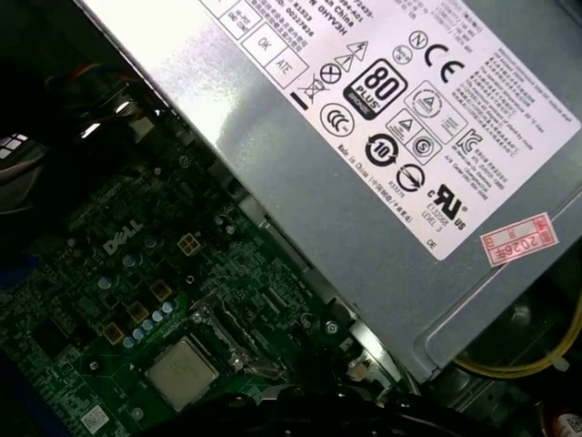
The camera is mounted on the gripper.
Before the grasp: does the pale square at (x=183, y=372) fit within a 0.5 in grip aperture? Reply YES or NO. NO
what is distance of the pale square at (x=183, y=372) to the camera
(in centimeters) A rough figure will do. 20 cm
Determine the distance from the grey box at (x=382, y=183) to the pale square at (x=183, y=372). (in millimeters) 179 mm
